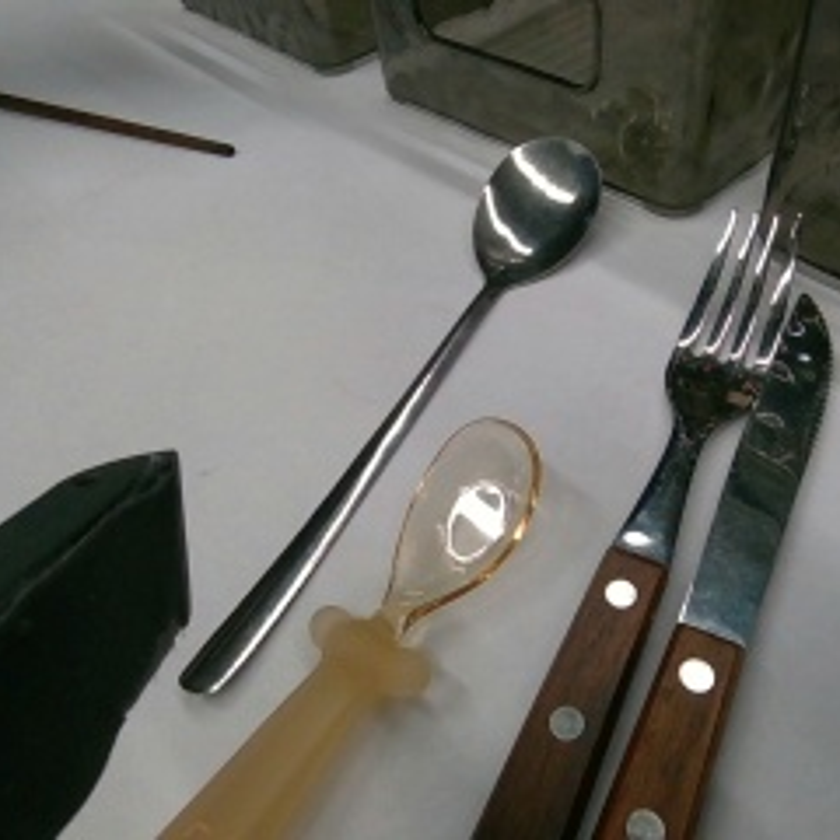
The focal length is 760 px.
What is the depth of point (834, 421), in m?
0.176
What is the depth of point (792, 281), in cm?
19.6
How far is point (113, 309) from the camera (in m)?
0.236
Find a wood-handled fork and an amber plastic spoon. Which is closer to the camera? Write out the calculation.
Wood-handled fork: pixel (712, 369), depth ≈ 18.6 cm
Amber plastic spoon: pixel (460, 526), depth ≈ 16.0 cm
Compare the depths: 16.0 < 18.6
Closer to the camera: amber plastic spoon
